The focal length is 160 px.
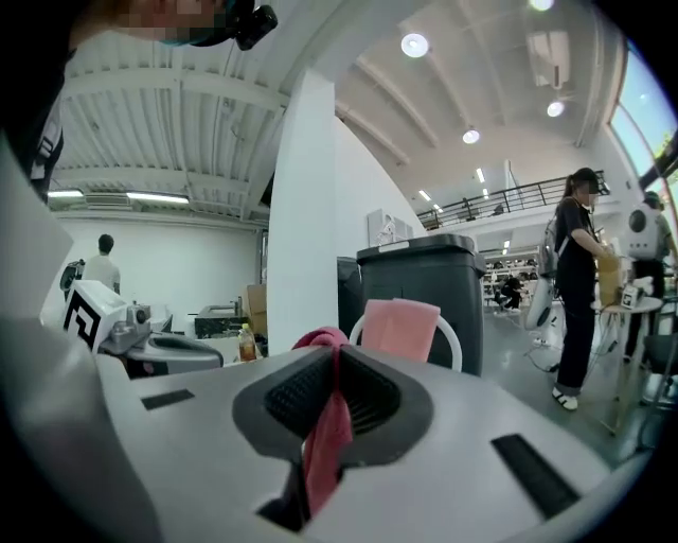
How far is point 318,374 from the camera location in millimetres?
86

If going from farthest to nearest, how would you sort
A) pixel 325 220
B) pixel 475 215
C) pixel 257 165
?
pixel 475 215 → pixel 257 165 → pixel 325 220

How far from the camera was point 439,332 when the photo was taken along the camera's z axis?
489 millimetres

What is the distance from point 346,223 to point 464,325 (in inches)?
68.40

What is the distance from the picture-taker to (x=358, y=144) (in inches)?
95.48

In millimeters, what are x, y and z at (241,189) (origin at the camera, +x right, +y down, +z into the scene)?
(-1687, -1346, 2294)

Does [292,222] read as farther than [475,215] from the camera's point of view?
No

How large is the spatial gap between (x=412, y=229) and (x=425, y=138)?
3902 mm

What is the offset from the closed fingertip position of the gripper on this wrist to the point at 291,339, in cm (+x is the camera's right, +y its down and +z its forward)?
(-17.9, 22.1, 46.3)

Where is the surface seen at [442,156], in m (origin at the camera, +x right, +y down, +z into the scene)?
(3.278, -3.613, 4.001)

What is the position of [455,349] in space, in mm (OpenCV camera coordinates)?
(180, 127, 203)

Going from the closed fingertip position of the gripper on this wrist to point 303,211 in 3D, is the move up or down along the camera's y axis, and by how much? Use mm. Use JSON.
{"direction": "up", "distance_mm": 274}

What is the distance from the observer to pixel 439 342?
483 millimetres

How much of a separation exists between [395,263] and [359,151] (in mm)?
2688

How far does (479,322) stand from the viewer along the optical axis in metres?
0.458

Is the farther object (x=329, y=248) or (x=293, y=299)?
(x=329, y=248)

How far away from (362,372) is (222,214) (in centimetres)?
431.4

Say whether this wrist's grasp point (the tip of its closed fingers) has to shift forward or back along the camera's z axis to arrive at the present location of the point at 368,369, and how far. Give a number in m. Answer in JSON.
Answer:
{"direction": "back", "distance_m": 0.031}

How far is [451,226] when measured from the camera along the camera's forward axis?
14.950ft

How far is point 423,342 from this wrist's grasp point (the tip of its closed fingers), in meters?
0.178

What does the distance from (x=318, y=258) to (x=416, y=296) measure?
40.3cm

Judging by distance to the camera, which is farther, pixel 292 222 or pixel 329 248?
pixel 329 248

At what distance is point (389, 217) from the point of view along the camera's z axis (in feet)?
7.210

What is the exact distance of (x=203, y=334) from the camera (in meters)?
1.115

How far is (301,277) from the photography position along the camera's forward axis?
22.49 inches

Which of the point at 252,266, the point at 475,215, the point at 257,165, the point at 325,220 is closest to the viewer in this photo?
the point at 325,220

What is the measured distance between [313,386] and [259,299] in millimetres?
1558
